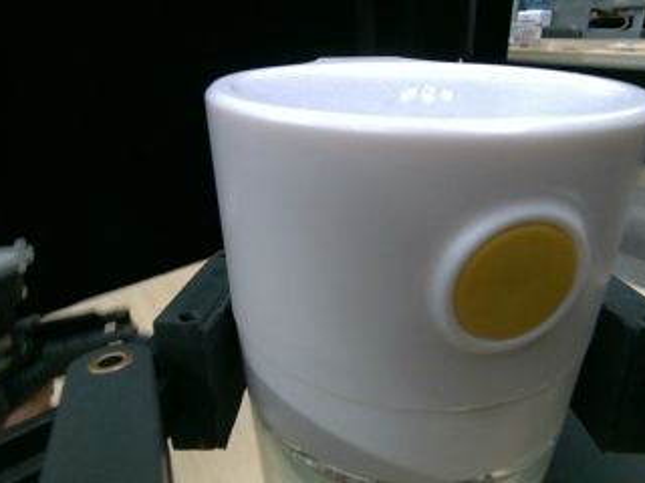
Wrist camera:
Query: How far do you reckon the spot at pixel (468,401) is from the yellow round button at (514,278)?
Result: 0.020 m
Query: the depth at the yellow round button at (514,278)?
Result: 0.052 m
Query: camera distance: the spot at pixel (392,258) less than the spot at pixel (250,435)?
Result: Yes
